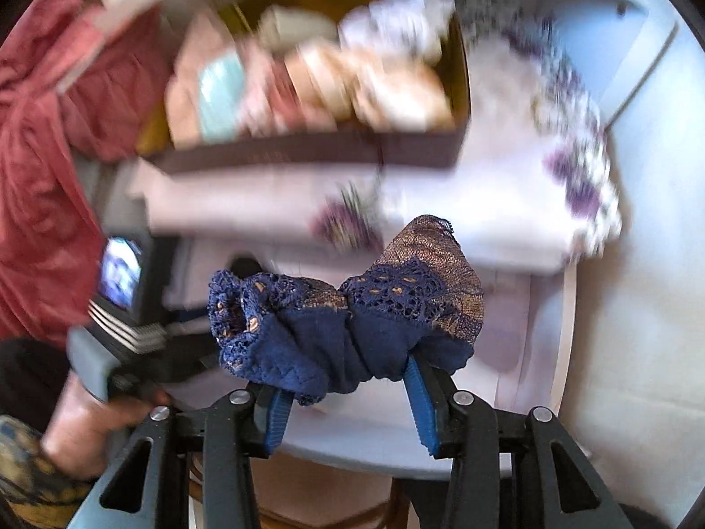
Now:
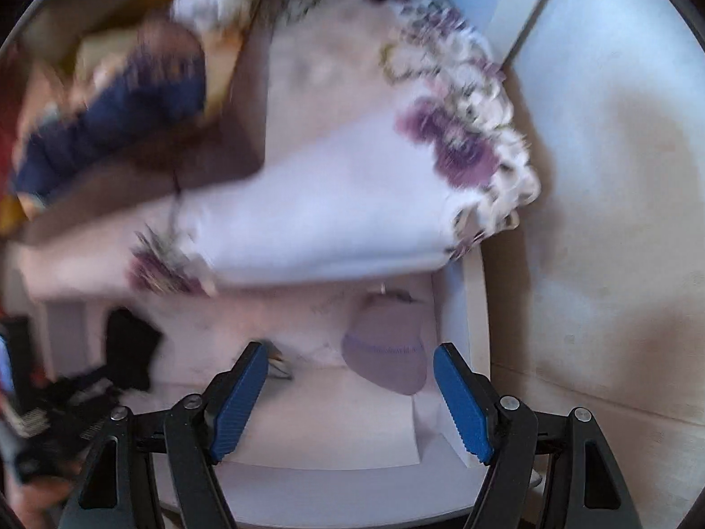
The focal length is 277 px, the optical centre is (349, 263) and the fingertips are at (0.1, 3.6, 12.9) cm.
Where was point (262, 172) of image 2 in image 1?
[452, 170]
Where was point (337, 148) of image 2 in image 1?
[506, 169]
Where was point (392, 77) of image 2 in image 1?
[539, 126]
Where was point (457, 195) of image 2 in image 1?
[575, 222]
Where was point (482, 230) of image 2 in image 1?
[584, 251]
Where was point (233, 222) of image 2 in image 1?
[427, 199]
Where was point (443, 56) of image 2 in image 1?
[569, 115]
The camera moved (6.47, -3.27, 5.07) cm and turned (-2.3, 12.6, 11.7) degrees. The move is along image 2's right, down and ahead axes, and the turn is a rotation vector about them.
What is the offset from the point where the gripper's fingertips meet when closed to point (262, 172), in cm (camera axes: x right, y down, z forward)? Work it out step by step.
Match in image 1: (452, 170)
Lens distortion: too large to triangulate
Depth ~ 13.8 cm
Right of the camera ~ -4.7 cm
Down from the camera ~ -4.9 cm
From the fingertips = (right, down, depth) - fingertips = (-4.7, -4.9, 13.8) - (0.1, 3.6, 12.9) = (-4.8, -8.5, 0.9) cm
Would the fingertips close on that exact spot? no
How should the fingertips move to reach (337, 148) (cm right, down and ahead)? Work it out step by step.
Match in image 1: (506, 169)
Lens distortion: too large to triangulate
Depth ~ 13.5 cm
Right of the camera ~ -0.7 cm
Down from the camera ~ -6.0 cm
From the fingertips = (right, down, depth) - fingertips = (-0.7, -6.0, 13.5) - (0.1, 3.6, 12.9) = (-0.8, -9.6, 0.6) cm
Would the fingertips close on that exact spot? no
